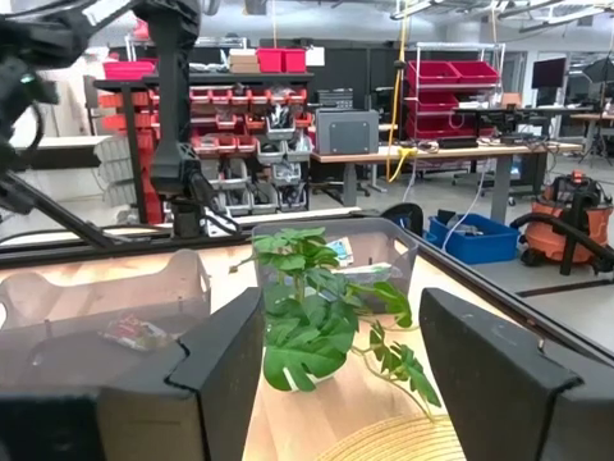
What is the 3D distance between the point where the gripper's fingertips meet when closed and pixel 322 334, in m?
0.197

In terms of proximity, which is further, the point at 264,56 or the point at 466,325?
the point at 264,56

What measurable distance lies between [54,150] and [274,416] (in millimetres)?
3983

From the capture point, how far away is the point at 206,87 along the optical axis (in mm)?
2280

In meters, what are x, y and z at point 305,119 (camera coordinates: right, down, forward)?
(-0.012, -0.633, 2.378)

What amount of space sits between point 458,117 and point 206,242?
11.123ft

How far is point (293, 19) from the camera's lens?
4.454 meters

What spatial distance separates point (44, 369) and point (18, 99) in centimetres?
28.0

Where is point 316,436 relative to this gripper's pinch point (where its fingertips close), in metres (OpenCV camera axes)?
(-0.002, 0.139, 0.209)

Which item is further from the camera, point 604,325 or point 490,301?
point 604,325

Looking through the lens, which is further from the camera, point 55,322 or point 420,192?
point 420,192

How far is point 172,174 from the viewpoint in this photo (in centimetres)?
67.1

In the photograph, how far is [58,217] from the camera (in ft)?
2.156

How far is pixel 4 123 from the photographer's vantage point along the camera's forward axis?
0.417 m

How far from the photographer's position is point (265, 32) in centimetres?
439.9

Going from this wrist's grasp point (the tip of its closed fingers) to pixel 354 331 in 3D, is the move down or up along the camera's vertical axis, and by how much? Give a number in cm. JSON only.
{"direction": "down", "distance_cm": 5.7}

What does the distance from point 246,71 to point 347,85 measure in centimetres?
155.5

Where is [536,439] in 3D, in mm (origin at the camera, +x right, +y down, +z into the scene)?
(35, 32, 63)

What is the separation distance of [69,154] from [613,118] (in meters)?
5.902

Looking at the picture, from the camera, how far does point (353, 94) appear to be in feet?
12.058

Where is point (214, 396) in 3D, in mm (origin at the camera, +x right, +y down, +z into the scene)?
(-14, 26, 64)

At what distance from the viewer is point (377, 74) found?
3.686 metres

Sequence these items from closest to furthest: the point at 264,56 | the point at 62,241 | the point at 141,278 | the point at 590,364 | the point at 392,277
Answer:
1. the point at 590,364
2. the point at 141,278
3. the point at 392,277
4. the point at 62,241
5. the point at 264,56

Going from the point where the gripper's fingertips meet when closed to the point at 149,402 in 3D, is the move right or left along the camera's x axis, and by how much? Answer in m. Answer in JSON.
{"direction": "left", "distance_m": 0.026}

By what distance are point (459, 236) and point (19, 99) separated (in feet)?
8.468

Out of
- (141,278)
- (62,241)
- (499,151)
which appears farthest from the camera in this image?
(499,151)

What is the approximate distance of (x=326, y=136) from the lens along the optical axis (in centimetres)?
225.3
